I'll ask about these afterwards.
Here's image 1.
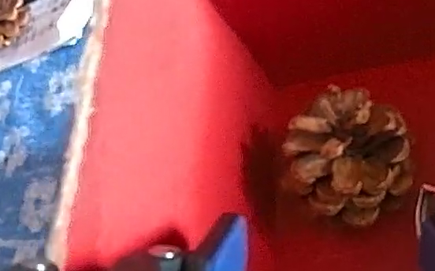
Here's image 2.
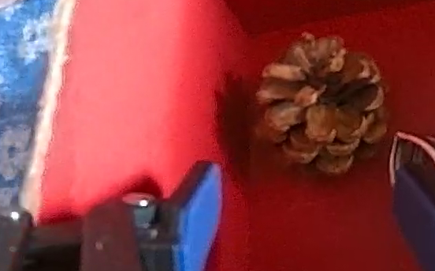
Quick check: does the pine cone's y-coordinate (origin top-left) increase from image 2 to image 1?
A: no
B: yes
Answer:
B
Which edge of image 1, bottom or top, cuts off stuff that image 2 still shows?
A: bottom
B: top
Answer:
A
